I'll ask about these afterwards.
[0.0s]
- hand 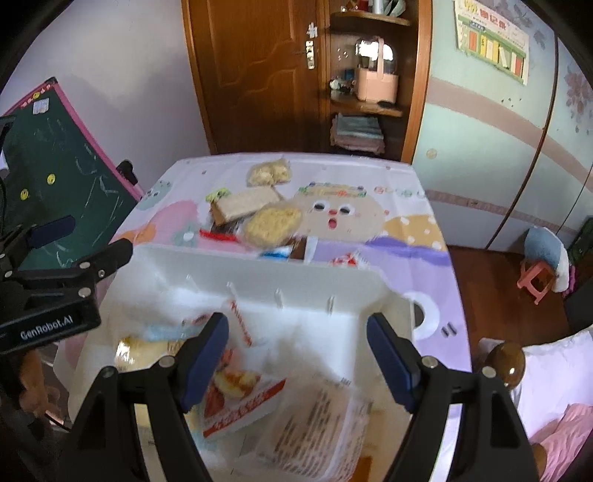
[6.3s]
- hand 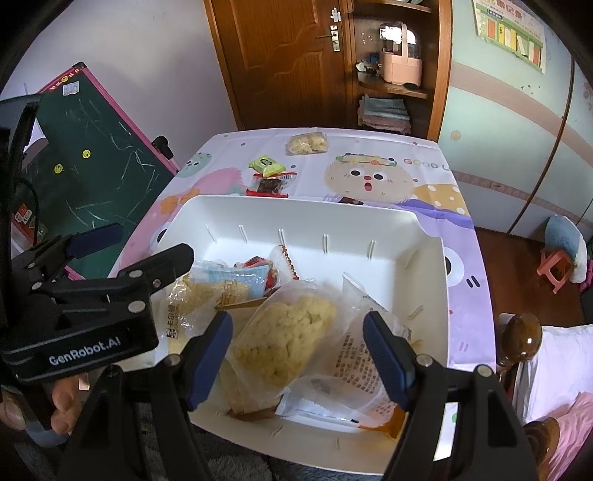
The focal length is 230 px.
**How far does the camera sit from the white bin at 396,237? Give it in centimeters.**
~24.8 cm

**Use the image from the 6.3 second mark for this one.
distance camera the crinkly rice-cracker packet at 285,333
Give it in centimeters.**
~16.1 cm

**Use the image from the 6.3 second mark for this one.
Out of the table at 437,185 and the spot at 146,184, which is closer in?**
the table at 437,185

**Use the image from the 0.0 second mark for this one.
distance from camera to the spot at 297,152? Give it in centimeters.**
~150.1 cm

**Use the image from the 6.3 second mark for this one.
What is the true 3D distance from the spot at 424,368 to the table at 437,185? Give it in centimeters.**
~41.0 cm

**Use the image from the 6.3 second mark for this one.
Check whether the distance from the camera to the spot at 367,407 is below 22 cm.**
yep

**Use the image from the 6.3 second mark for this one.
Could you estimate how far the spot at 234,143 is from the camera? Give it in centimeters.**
~54.4 cm

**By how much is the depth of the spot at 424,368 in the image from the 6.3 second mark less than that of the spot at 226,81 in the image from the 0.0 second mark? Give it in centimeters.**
104.5 cm

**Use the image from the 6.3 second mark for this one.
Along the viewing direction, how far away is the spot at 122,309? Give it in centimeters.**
~6.5 cm

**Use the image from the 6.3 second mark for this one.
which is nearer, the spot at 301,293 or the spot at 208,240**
the spot at 301,293

